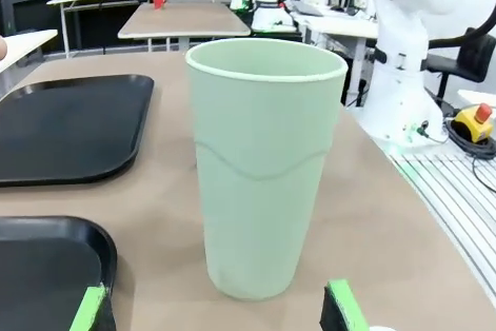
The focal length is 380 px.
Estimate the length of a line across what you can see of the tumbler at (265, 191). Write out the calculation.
Physical size ≈ 17.7 cm
Edges: (265, 38), (265, 298)
Apparent size = 298 − 38 = 260 px
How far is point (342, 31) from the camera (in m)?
1.695
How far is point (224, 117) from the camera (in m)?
0.181
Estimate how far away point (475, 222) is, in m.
0.554
